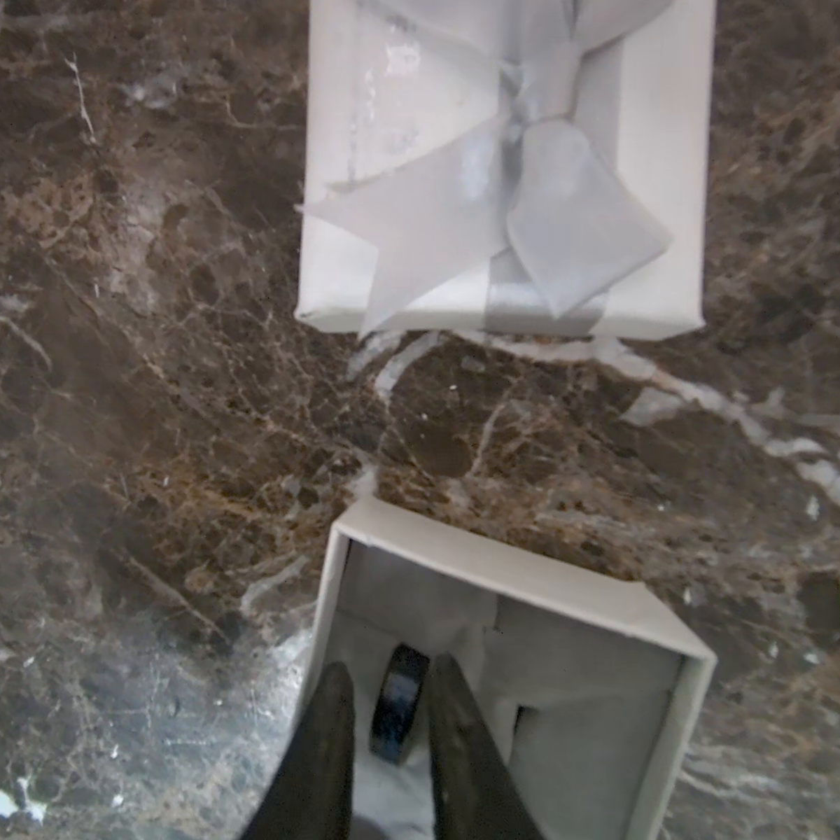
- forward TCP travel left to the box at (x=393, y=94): 37 mm
